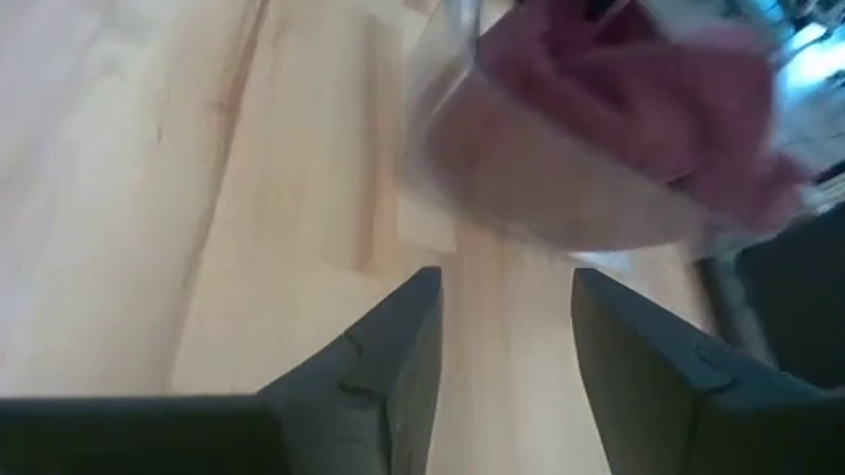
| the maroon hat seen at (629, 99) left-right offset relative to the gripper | Right: 7.4 centimetres. |
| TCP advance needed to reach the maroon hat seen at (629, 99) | 17.2 centimetres. |
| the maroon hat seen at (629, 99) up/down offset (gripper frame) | Up: 1.0 centimetres. |
